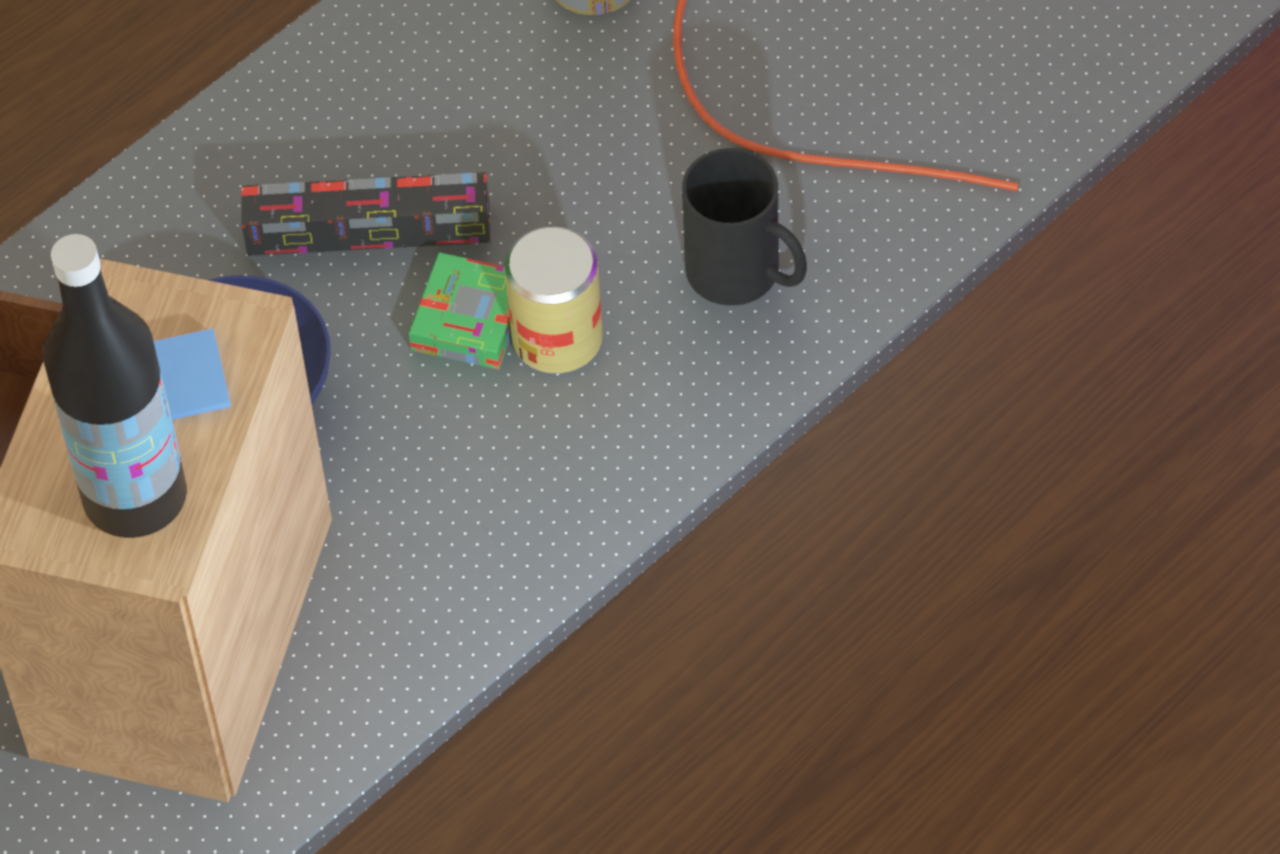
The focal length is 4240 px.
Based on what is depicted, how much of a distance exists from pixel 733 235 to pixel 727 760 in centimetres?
103.9

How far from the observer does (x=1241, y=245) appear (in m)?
4.632

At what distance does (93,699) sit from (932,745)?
1358 millimetres

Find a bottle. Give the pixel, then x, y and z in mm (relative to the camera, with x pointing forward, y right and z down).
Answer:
[111, 401], at (2874, -358, -17)

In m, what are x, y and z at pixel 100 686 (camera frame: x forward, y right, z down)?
(3.138, -0.399, 0.192)

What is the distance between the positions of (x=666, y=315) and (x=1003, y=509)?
106.2 cm

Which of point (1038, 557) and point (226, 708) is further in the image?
point (1038, 557)

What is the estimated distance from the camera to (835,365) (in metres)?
3.446

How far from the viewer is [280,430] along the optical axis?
3162mm

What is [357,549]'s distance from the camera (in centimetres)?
336.7

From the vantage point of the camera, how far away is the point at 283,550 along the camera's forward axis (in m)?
3.246

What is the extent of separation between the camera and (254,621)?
126.05 inches

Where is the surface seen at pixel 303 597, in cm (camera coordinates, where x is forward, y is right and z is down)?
(334.1, -26.5, 13.4)

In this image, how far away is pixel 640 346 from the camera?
11.359ft

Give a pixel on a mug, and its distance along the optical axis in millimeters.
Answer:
(735, 228), 3389 millimeters

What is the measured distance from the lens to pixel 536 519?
3.377 metres

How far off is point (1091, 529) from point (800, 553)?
30.6 centimetres

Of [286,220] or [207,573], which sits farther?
[286,220]
